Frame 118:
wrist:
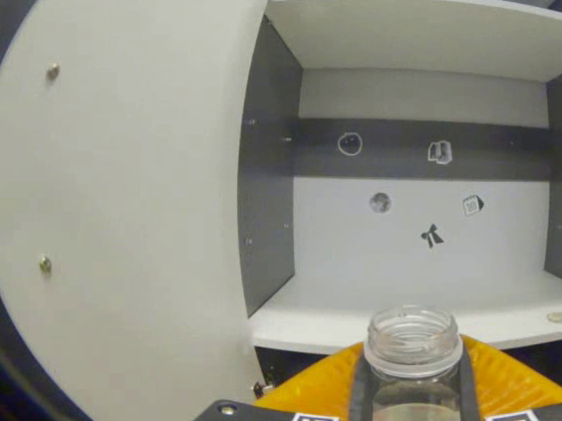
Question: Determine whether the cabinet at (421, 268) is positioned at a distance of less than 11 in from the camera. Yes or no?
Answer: No.

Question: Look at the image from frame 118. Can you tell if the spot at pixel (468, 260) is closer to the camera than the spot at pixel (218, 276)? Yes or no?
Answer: No.

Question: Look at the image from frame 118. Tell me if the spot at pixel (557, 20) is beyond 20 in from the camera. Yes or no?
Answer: No.

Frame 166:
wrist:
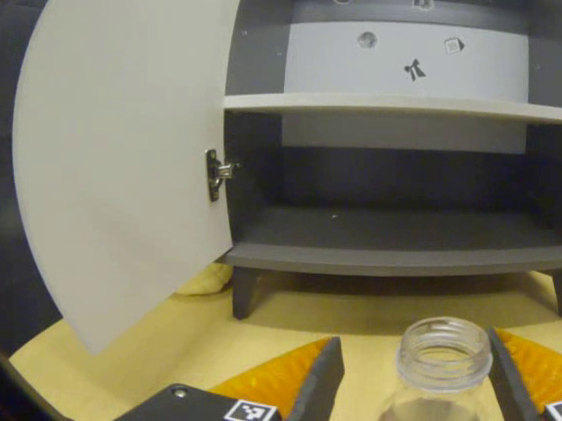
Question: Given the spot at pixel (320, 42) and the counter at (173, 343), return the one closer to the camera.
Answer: counter at (173, 343)

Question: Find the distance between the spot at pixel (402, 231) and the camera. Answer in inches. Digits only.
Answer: 18.2

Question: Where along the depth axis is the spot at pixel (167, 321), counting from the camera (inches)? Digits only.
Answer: 19.6

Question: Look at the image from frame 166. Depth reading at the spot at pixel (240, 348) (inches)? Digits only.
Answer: 16.8

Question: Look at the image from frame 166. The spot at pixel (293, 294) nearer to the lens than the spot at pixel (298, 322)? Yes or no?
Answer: No.

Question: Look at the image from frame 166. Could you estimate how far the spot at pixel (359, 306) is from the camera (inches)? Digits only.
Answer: 19.4

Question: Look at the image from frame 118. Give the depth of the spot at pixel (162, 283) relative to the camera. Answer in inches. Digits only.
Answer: 9.1

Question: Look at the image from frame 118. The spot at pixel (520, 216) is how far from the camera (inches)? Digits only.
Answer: 19.2

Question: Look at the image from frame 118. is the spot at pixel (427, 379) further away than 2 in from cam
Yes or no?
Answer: Yes.

